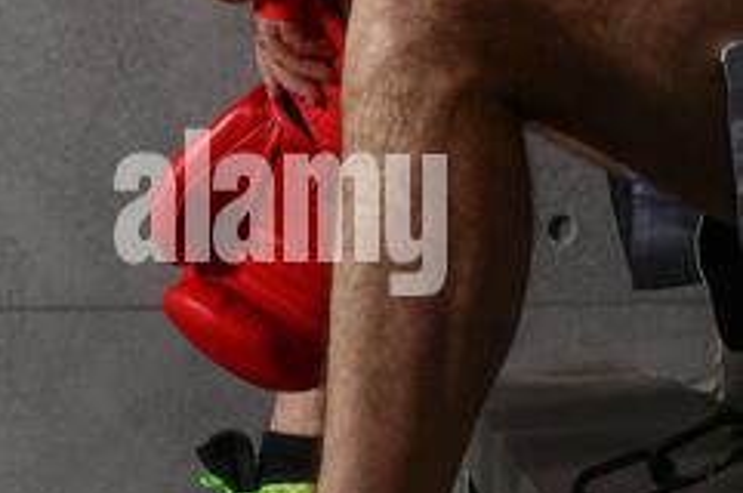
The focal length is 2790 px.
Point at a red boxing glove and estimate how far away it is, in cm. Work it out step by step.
Pixel: (266, 275)
Opposite edges: (245, 377), (316, 4)
Size in the image = sqrt((316 - 245)^2 + (377 - 4)^2) = 380 px
Physical size: about 27.0 cm
Distance = focal length * physical size / size in the image = 2790 * 27.0 / 380 = 198.2 cm
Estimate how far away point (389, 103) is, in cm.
166.9
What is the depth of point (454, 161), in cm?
166.3
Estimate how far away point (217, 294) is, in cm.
199.5
